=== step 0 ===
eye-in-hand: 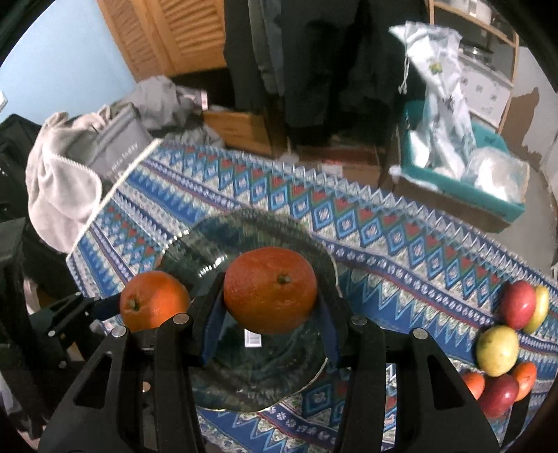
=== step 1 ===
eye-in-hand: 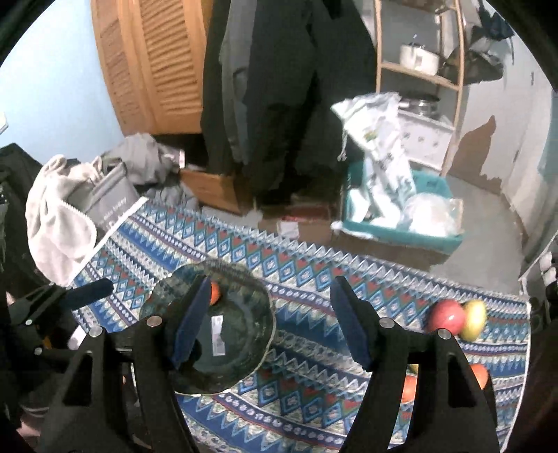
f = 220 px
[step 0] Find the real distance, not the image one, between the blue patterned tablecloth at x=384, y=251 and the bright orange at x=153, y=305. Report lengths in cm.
24.5 cm.
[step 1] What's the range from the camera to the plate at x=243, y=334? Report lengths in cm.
31.7 cm.
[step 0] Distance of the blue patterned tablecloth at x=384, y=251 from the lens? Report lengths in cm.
23.2 cm.
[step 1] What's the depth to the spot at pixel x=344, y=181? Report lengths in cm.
59.8 cm.
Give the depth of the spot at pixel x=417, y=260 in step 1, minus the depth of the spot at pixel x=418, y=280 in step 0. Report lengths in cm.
27.6 cm.
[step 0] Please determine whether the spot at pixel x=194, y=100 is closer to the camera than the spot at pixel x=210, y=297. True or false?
False.
